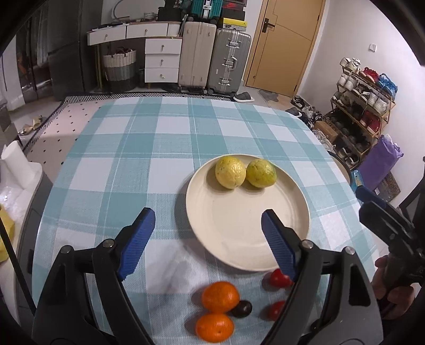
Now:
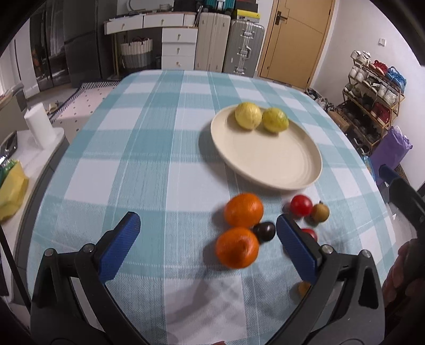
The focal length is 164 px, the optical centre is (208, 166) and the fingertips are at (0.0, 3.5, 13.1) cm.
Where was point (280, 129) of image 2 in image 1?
[266, 185]
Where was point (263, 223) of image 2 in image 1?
[240, 302]
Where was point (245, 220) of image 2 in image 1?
[220, 309]
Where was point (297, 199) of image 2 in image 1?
[277, 274]
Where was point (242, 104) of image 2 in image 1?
[223, 160]
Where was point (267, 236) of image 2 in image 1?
[243, 313]
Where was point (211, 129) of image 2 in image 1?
[187, 199]
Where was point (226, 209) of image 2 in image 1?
[203, 294]
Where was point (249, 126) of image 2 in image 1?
[231, 187]
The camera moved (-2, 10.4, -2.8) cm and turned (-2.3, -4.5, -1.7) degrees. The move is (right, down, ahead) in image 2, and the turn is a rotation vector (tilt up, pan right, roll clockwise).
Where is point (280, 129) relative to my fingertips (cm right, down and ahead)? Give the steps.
In image 1: (266, 185)
Lens distortion: too large to triangulate
Depth ≈ 30.8 cm
Right of the camera ≈ 14.8 cm
Down from the camera ≈ -7.7 cm
From the fingertips = (right, down, depth) − fingertips = (14.8, -7.7, 30.8) − (0.0, 3.5, 13.1) = (14.8, -11.2, 17.7) cm
Would the fingertips close on that exact spot? no
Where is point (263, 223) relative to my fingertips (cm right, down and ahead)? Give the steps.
In image 1: (240, 302)
Lens distortion: too large to triangulate
Depth ≈ 18.1 cm
Right of the camera ≈ 6.7 cm
Down from the camera ≈ 6.9 cm
From the fingertips = (right, down, depth) − fingertips = (6.7, 6.9, 18.1) − (0.0, 3.5, 13.1) = (6.7, 3.4, 5.0) cm
Would the fingertips close on that exact spot? no
